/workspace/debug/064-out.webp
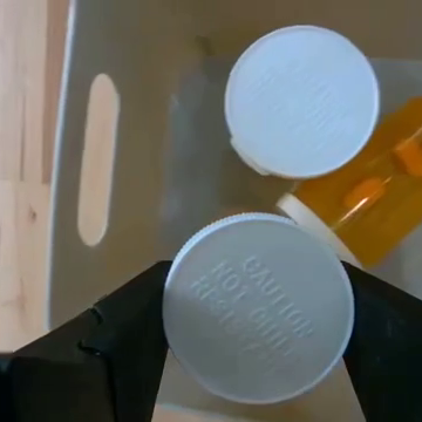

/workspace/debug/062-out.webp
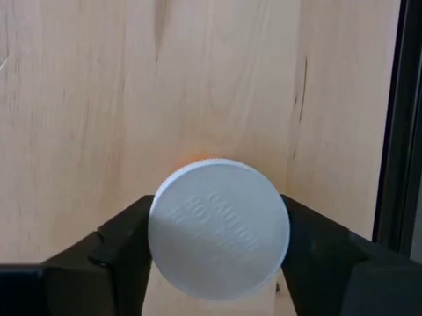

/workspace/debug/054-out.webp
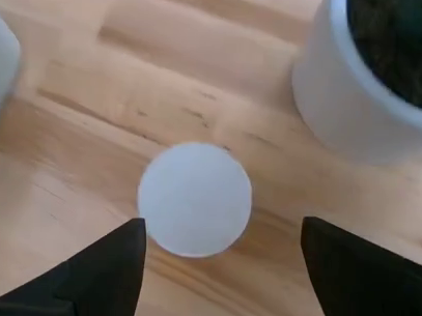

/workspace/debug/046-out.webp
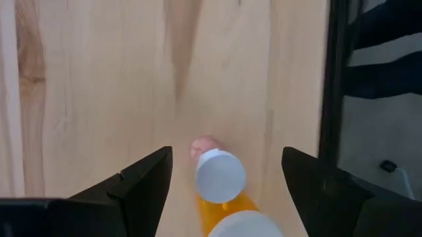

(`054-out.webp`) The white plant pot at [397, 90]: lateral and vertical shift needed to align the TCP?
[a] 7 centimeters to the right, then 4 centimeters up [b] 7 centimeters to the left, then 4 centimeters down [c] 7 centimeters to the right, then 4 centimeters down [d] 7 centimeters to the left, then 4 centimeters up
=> [a]
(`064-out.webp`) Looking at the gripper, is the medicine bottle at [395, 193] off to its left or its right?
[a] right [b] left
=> [a]
